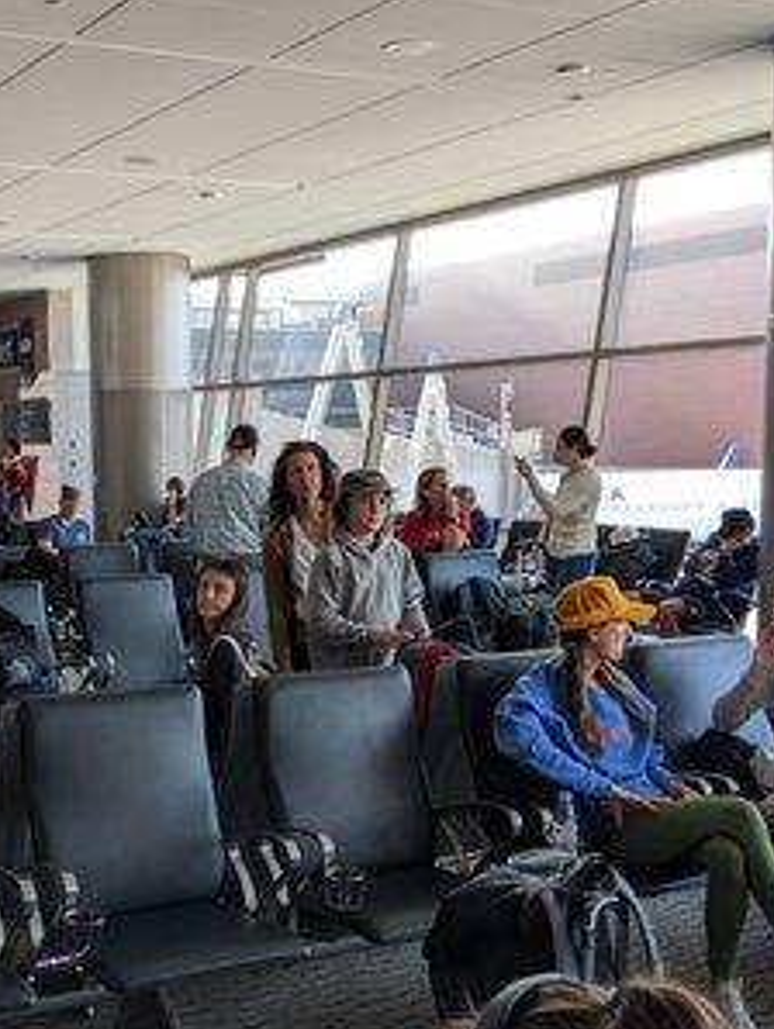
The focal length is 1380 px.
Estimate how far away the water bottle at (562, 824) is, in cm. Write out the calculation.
Opposite edges: (561, 791), (564, 849)
Actual size ≈ 14.1 cm
Size in pixels = √((564 - 561)² + (849 - 791)²) = 58 px
Distance from the camera = focal length · actual size / size in pixels = 1380 · 14.1 / 58 = 335.5 cm
